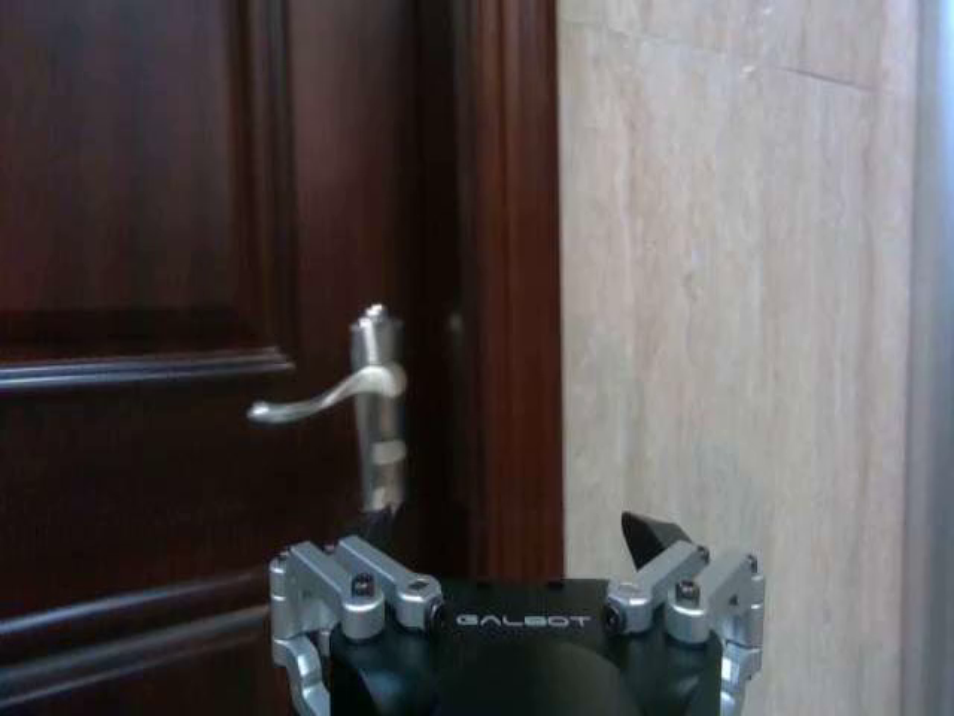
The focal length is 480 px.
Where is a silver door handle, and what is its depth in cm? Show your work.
Location: (385, 381)
Edge pixels: (248, 413), (405, 376)
Apparent size = √((405 - 248)² + (413 - 376)²) = 161 px
True size ≈ 13.8 cm
Distance = focal length × true size / apparent size = 480 × 13.8 / 161 = 41.1 cm
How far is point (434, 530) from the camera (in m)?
0.464
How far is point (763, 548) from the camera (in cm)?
50.4
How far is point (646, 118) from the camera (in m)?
0.432
